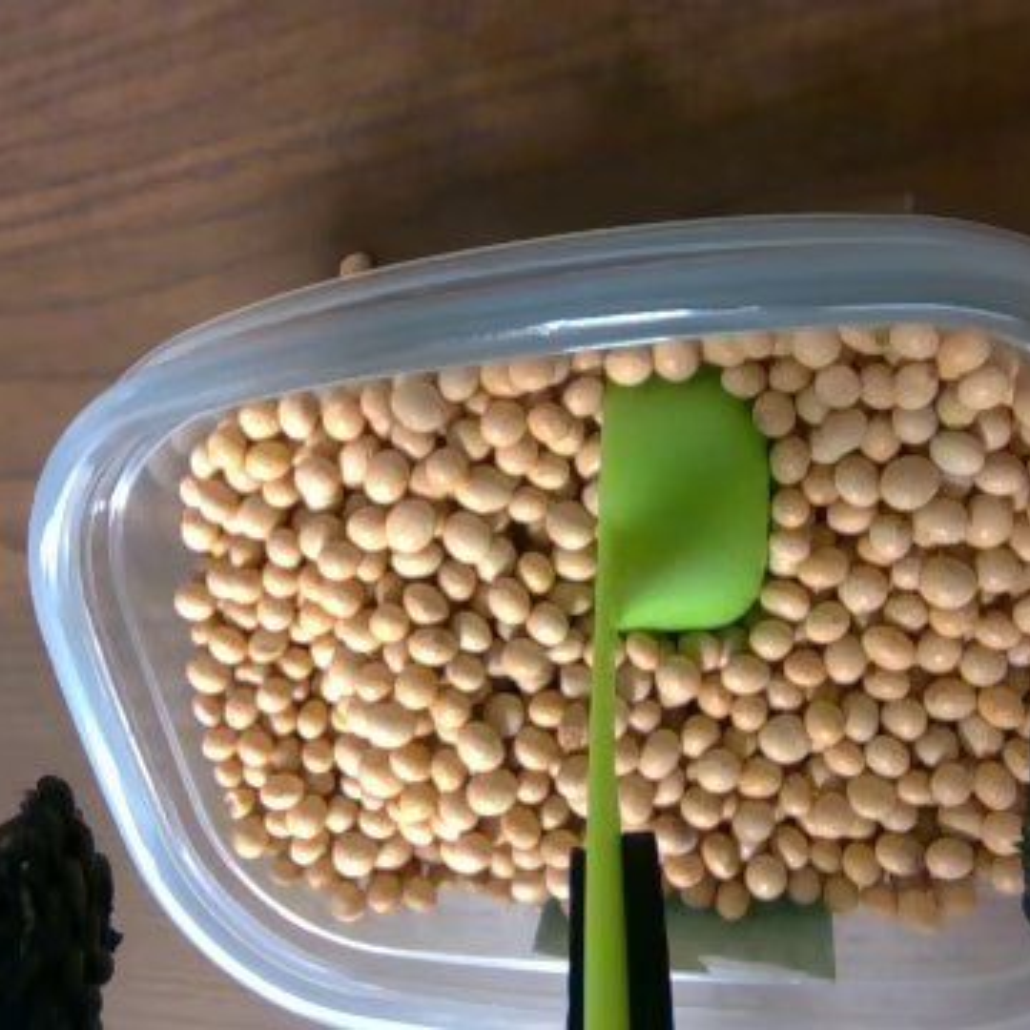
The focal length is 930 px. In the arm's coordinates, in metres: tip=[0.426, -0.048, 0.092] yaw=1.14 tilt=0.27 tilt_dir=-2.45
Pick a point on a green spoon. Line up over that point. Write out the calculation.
Green spoon: pixel (682, 559)
Spot straight below the gripper: (612, 639)
Offset right in the image ≈ 0.009 m
Offset up in the image ≈ 0.015 m
Image right, in the arm's axes = (cos(yaw), sin(yaw)) = (cos(1.14), sin(1.14)) = (0.418, 0.909)
Image up, in the arm's axes = (-sin(yaw), cos(yaw)) = (-0.909, 0.418)
Move = offset right × image right + offset up × image up = 0.009 × (0.418, 0.909) + 0.015 × (-0.909, 0.418) = (-0.010, 0.014) m
Target = tip + move = (0.426, -0.048) + (-0.010, 0.014) = (0.416, -0.034) m
Length of the move = √((-0.010)² + 0.014²) = 0.017 m
Already lined up (within 0.02 m)? 0.017 < 0.02, so yes
